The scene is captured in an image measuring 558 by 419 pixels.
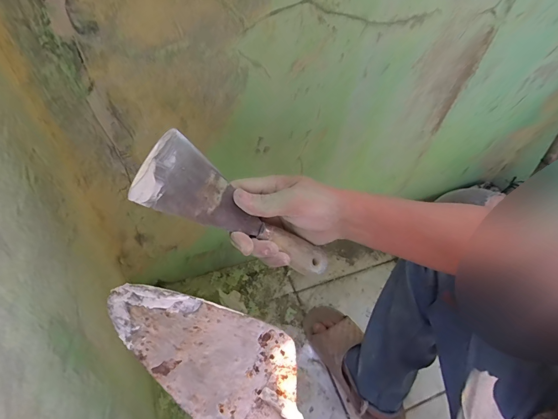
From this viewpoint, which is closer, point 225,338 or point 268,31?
point 225,338

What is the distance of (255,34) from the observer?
389mm

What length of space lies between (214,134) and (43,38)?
214 mm

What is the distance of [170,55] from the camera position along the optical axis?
37.1cm

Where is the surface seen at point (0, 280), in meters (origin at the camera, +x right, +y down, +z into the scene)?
(-0.181, 0.046, 0.213)

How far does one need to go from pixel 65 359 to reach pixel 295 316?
1.684 feet

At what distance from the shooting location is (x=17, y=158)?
286 mm

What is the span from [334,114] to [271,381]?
1.343 ft

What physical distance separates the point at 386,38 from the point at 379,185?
334mm

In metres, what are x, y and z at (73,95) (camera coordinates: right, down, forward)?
(-0.228, -0.126, 0.363)

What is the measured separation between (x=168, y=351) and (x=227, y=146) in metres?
0.319

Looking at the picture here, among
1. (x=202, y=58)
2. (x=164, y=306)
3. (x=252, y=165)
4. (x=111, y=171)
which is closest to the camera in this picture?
(x=164, y=306)

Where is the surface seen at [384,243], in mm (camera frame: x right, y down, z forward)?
(112, 36, 348)

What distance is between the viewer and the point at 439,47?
20.11 inches

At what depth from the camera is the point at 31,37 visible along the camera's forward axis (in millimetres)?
312

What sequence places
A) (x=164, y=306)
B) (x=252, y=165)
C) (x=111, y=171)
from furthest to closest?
(x=252, y=165)
(x=111, y=171)
(x=164, y=306)

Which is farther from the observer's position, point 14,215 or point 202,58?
point 202,58

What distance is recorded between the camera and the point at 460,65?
55.1cm

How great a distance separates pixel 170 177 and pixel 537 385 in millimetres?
464

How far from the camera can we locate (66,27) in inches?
12.42

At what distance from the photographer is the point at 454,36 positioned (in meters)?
0.500

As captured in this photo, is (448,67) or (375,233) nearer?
(375,233)

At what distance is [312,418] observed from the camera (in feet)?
2.023
